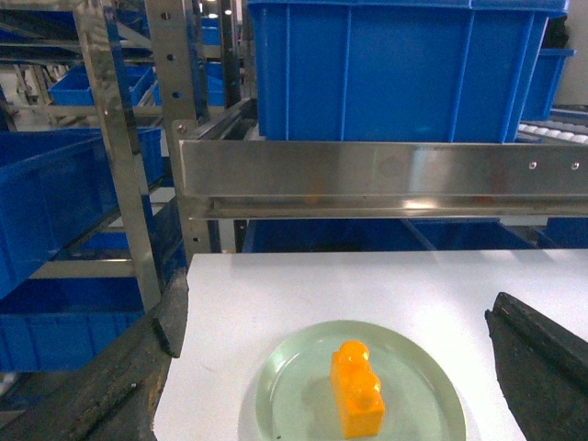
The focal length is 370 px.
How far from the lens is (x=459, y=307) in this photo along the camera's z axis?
18.31 inches

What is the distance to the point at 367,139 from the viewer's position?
0.453 meters

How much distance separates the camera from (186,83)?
1.715 feet

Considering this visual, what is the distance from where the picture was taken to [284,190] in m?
0.462

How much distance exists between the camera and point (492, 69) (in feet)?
1.406

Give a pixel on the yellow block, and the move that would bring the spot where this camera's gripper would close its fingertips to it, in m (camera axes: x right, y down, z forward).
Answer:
[357, 390], offset (0.036, 0.108, 0.199)

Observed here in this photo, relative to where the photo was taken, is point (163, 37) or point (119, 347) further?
point (163, 37)

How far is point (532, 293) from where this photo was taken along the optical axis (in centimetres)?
49.3

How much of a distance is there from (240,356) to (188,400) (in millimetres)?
65

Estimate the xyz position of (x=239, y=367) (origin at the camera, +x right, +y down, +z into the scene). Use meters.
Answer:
(-0.064, 0.140, 0.376)

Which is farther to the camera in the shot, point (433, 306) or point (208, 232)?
point (208, 232)

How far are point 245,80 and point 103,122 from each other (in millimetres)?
587

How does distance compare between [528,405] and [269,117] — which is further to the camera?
[269,117]

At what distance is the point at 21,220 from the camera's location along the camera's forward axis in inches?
21.60

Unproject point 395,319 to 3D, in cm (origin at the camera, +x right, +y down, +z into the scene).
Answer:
(11.1, 10.7, 44.4)

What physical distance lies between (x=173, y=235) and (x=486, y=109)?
0.598m

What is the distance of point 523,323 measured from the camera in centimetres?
8.8

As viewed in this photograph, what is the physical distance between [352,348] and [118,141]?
1.446 ft
